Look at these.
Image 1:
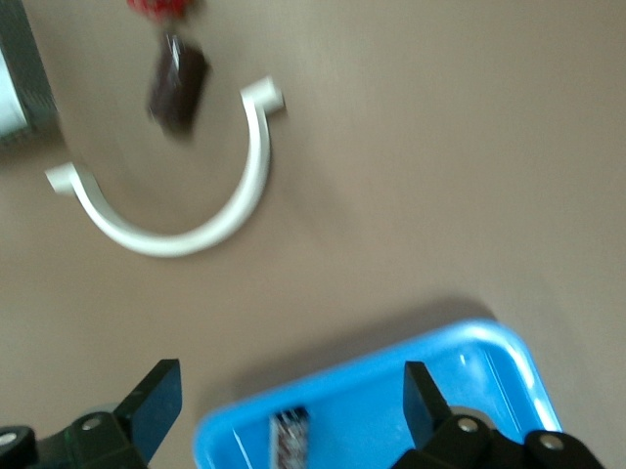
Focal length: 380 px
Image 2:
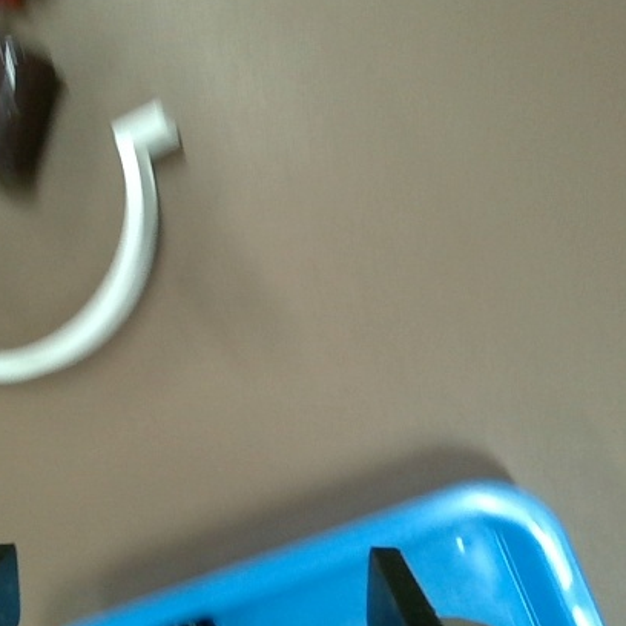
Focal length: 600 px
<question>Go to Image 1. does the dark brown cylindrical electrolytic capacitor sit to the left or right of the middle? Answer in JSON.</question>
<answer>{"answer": "left"}</answer>
